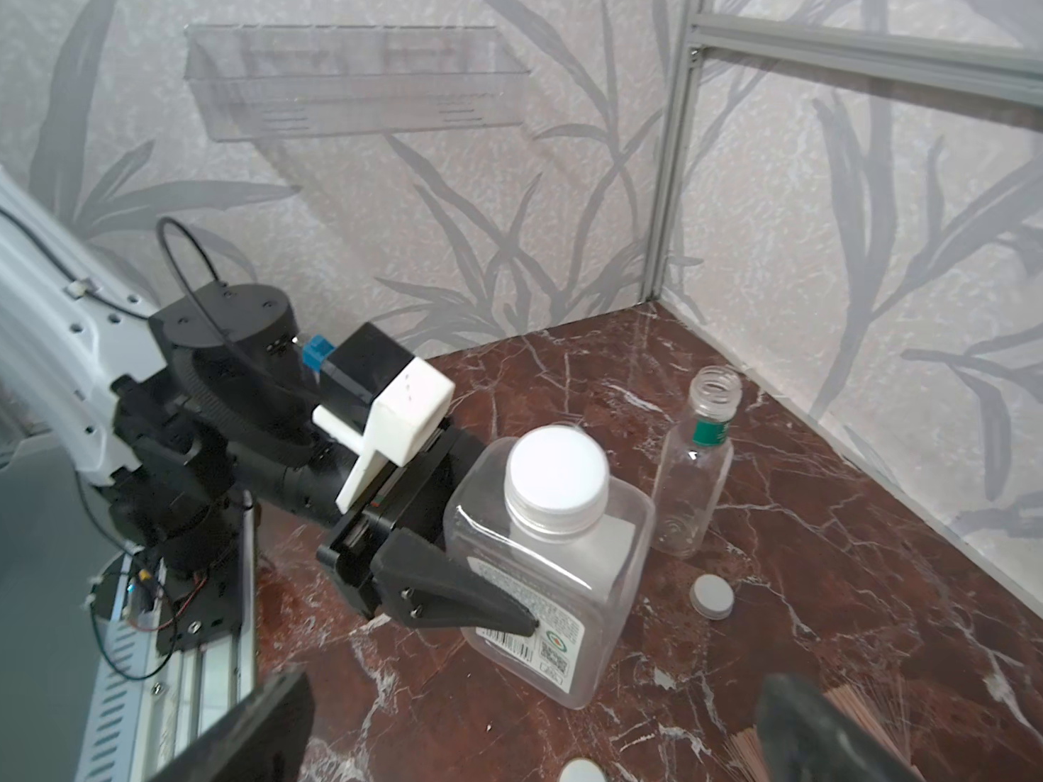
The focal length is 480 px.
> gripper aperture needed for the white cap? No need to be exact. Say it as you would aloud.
four centimetres
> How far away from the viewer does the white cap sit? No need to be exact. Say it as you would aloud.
eighteen centimetres
